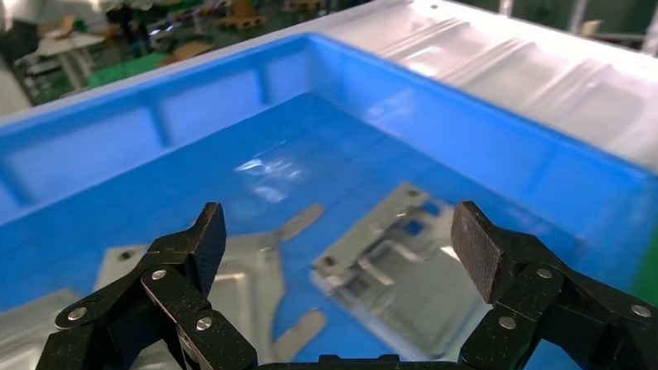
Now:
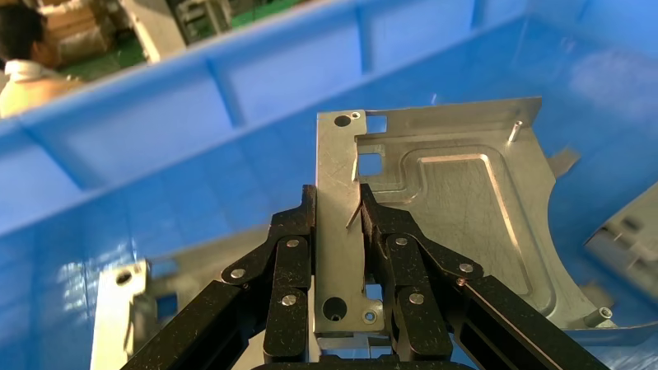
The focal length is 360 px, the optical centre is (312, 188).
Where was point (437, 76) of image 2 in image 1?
[233, 146]
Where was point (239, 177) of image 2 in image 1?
[25, 260]
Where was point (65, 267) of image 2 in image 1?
out of view
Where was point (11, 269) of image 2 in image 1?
out of view
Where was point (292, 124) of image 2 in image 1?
[92, 199]
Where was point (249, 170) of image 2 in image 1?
[39, 250]
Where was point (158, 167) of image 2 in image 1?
out of view
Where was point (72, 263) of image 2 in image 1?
out of view
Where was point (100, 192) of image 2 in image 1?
out of view
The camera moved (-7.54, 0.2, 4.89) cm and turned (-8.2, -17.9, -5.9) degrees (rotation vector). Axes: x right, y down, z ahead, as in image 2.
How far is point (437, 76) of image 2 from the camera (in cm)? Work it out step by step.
Same point in image 1: (233, 146)
Lens distortion: small
Without the rotation = (233, 146) rotated by (8.2, 17.9, 5.9) degrees = (354, 91)
Parallax in x = 354 - 437 = -83 px
Pixels from centre = 354 - 312 = 42 px
Depth = (focal length * move right - pixels from centre * move ahead) / parallax = (360 * (-7.54) - 42 * 4.89) / (-83) = (-2714.4 - 205.38) / (-83) = -2919.78 / (-83) = 35.2 cm
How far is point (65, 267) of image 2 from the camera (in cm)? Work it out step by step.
Same point in image 1: out of view, so can't triangulate
Estimated depth ≈ 27.5 cm
